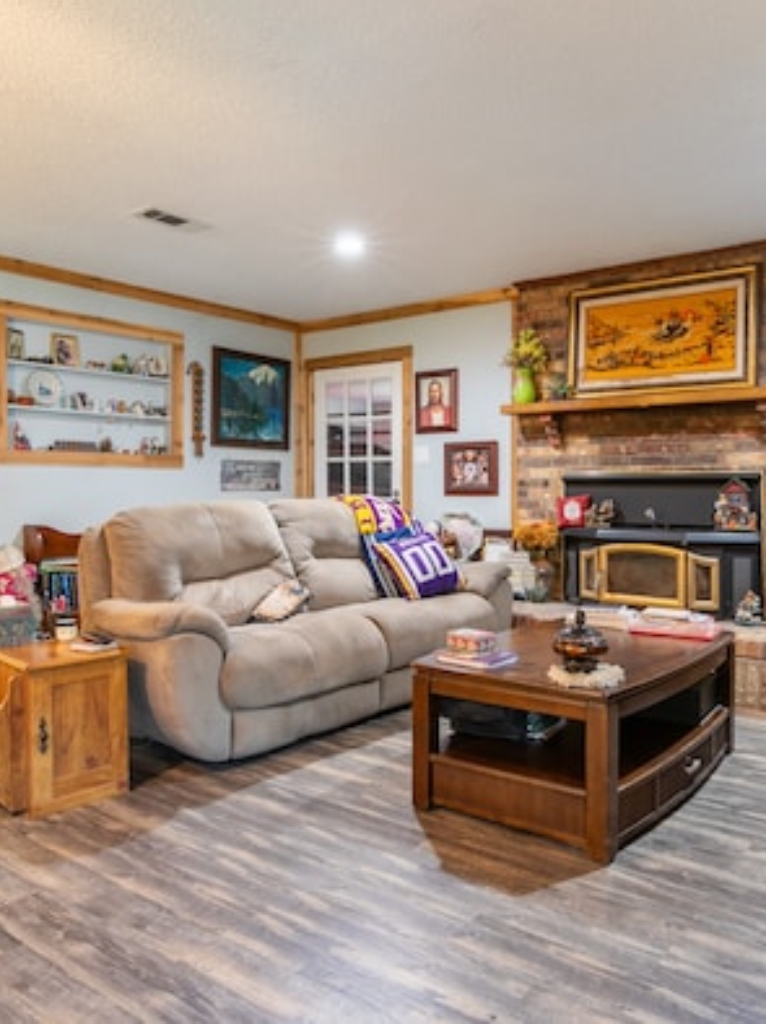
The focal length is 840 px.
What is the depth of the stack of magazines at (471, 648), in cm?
288.1
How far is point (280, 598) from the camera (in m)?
3.81
